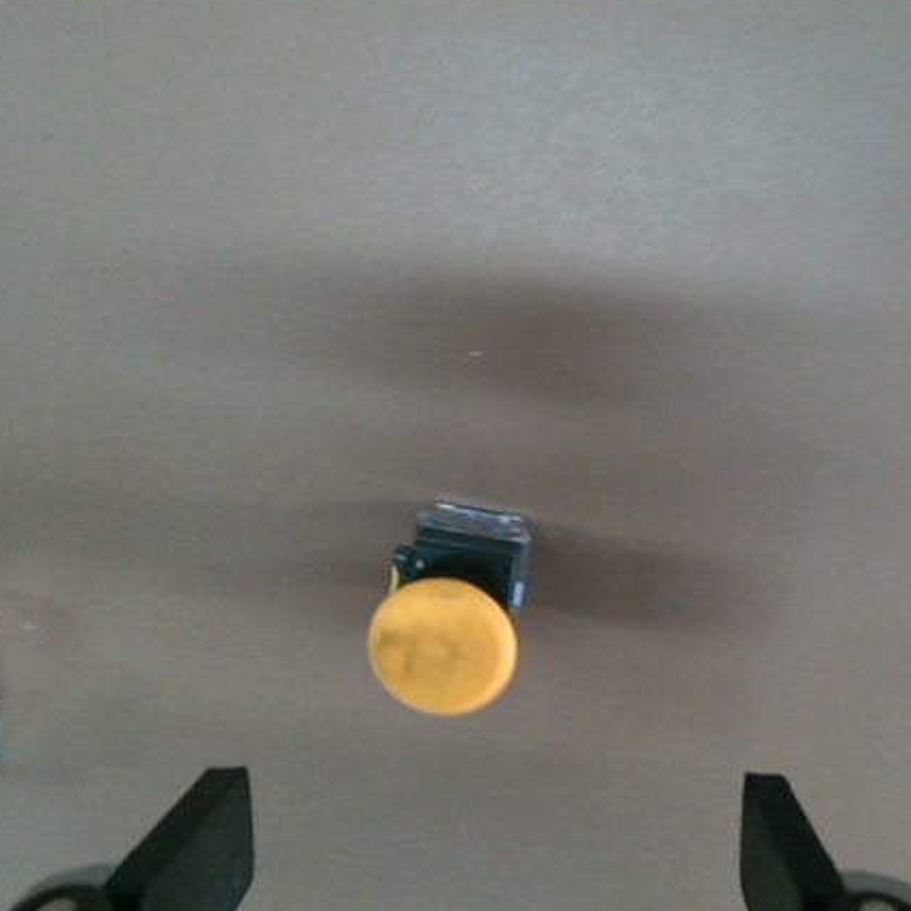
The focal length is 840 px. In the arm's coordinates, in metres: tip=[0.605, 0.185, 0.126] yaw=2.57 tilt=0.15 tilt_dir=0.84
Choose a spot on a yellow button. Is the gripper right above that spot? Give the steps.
Yellow button: at (441, 640)
Where the gripper would land: (521, 661)
Offset right in the image ~ -0.021 m
Offset up in the image ~ 0.007 m
Image right, in the arm's axes = (cos(yaw), sin(yaw)) = (cos(2.57), sin(2.57)) = (-0.841, 0.541)
Image up, in the arm's axes = (-sin(yaw), cos(yaw)) = (-0.541, -0.841)
Move = offset right * image right + offset up * image up = -0.021 * (-0.841, 0.541) + 0.007 * (-0.541, -0.841) = (0.014, -0.017) m
New position = tip + move = (0.605, 0.185) + (0.014, -0.017) = (0.619, 0.168) m
Distance to move = sqrt(0.014**2 + (-0.017)**2) = 0.022 m
Lined up (within 0.02 m)? 0.022 >= 0.02, so no
